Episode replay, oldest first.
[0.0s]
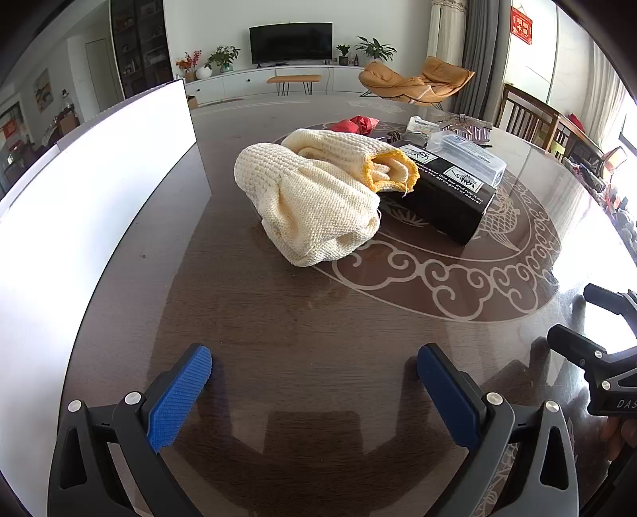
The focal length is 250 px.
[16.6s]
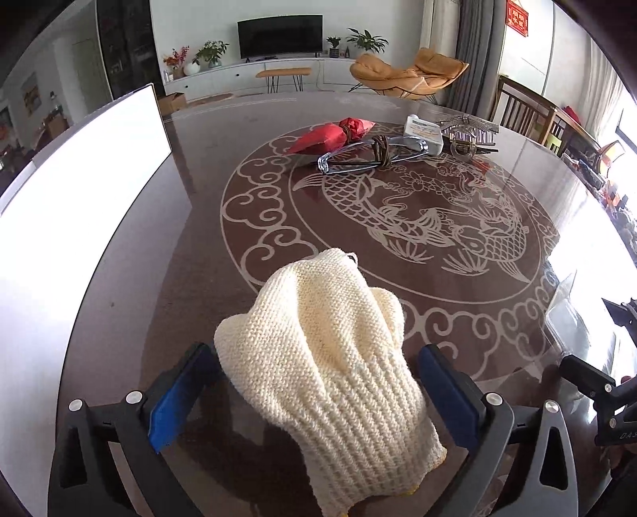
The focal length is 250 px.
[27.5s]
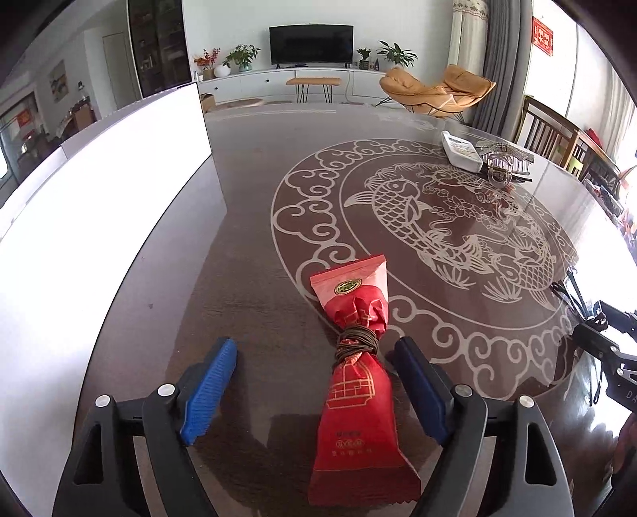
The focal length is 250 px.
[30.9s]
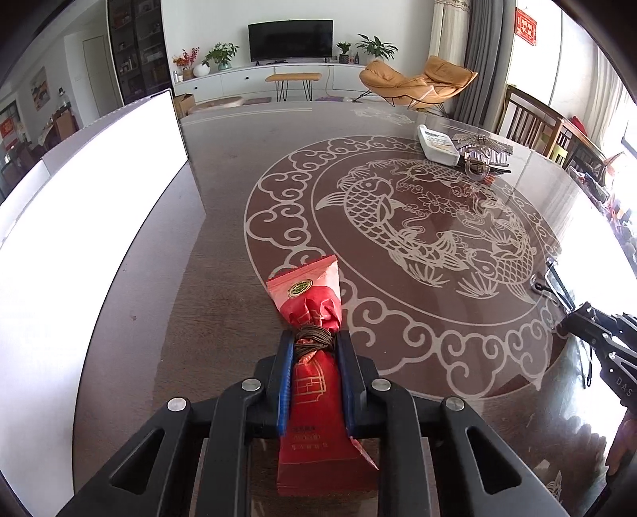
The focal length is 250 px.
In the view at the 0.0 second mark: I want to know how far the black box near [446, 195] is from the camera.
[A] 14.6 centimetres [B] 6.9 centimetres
A

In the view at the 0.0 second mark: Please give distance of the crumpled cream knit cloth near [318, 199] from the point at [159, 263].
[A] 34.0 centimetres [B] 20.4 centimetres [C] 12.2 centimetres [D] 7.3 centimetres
C

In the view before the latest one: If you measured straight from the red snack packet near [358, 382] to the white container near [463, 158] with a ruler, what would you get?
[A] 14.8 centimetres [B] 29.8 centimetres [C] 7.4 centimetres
B

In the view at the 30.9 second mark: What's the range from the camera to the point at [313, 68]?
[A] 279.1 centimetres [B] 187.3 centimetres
B

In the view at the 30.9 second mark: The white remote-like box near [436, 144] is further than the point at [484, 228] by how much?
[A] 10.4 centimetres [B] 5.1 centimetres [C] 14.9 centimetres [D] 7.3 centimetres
D

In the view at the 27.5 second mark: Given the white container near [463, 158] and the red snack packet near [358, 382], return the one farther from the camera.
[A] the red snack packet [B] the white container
B

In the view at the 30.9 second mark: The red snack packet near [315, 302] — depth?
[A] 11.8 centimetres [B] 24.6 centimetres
A

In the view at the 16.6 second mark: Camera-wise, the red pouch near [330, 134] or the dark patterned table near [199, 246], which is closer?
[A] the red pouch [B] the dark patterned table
B

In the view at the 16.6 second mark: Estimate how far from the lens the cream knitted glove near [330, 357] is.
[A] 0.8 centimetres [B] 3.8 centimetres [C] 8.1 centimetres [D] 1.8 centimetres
C

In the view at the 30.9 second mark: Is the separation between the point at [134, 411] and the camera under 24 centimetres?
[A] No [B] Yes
B

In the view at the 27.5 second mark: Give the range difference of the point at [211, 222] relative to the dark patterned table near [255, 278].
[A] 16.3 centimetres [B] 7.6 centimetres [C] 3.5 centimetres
C

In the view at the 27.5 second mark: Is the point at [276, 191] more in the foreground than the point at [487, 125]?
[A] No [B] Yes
B

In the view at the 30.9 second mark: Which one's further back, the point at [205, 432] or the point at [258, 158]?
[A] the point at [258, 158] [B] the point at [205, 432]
A

